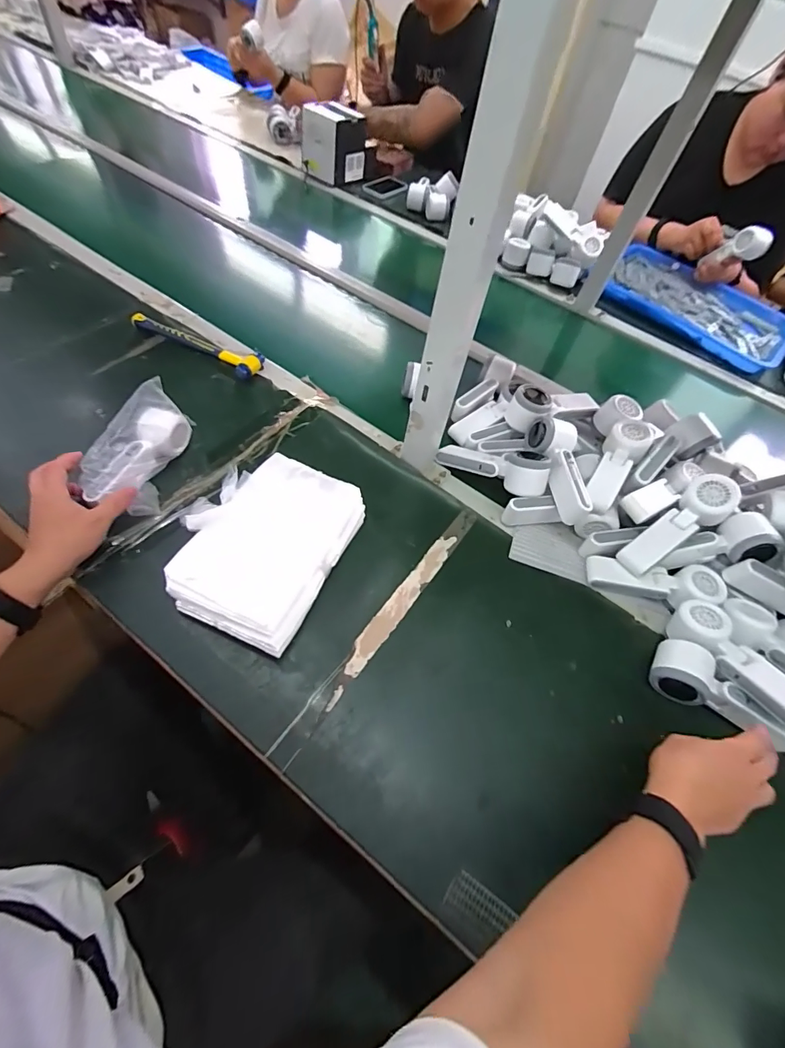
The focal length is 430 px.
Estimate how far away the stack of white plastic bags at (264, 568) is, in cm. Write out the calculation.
Edge pixels: (304, 464), (207, 625)
True size ≈ 23.1 cm
Size in the image = √((304 − 207)² + (625 − 464)²) = 188 px
Distance from the camera = focal length × true size ÷ size in the image = 430 × 23.1 ÷ 188 = 52.8 cm
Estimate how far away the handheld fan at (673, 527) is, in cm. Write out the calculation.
Edge pixels: (631, 574), (731, 479)
True size ≈ 18.5 cm
Size in the image = √((731 − 631)² + (574 − 479)²) = 138 px
Distance from the camera = focal length × true size ÷ size in the image = 430 × 18.5 ÷ 138 = 57.6 cm
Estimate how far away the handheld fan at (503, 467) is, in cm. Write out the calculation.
Edge pixels: (436, 461), (550, 471)
True size ≈ 16.8 cm
Size in the image = √((550 − 436)² + (471 − 461)²) = 114 px
Distance from the camera = focal length × true size ÷ size in the image = 430 × 16.8 ÷ 114 = 63.4 cm
